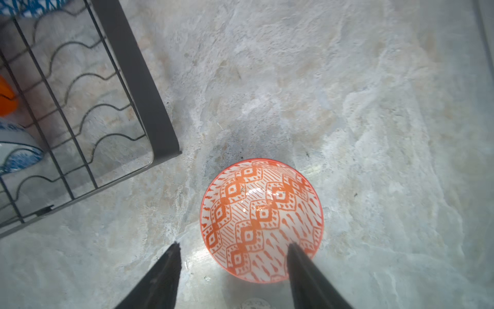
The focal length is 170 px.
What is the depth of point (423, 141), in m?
0.191
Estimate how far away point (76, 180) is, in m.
0.244
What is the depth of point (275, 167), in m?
0.160
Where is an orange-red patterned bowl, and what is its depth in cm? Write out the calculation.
Location: (261, 210)
Endpoints: (214, 259), (307, 180)
Span in the image = sqrt((307 - 214)^2 + (259 - 180)^2) = 122 px
Actual span: about 11.7 cm
Depth = focal length * actual span / span in the image = 170 * 11.7 / 122 = 16.3 cm
